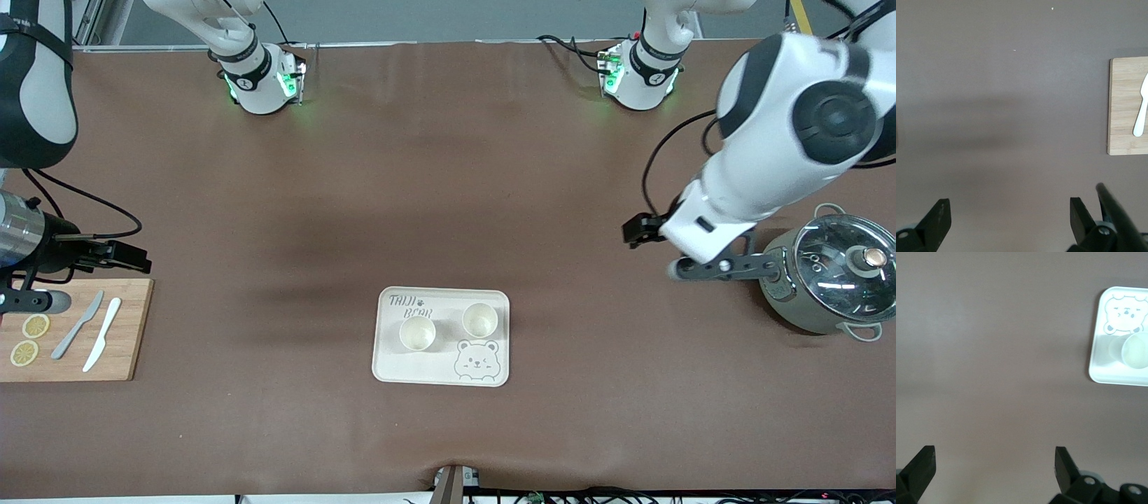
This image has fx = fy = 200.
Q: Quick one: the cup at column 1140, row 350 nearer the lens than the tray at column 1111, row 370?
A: yes
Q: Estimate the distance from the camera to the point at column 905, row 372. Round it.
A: 50 centimetres
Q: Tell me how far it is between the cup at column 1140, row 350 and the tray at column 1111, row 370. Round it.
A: 9 centimetres
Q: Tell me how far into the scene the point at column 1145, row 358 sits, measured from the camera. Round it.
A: 44 centimetres
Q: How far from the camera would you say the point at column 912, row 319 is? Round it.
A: 47 centimetres
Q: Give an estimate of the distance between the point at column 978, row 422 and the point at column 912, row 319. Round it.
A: 31 centimetres
